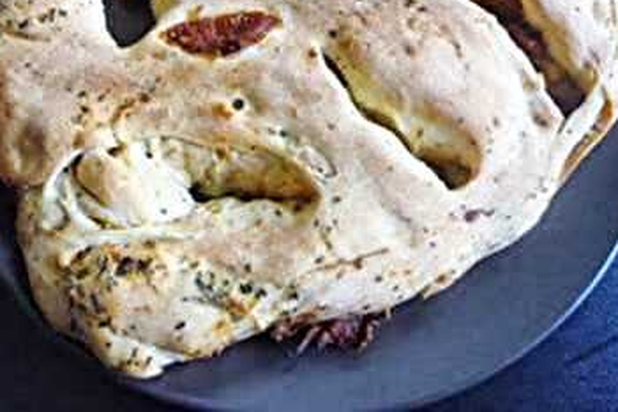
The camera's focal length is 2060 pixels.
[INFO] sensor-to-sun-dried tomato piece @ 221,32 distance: 79.4 cm
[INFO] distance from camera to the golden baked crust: 77.8 cm
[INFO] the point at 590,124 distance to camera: 80.4 cm
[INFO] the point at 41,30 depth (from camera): 80.0 cm
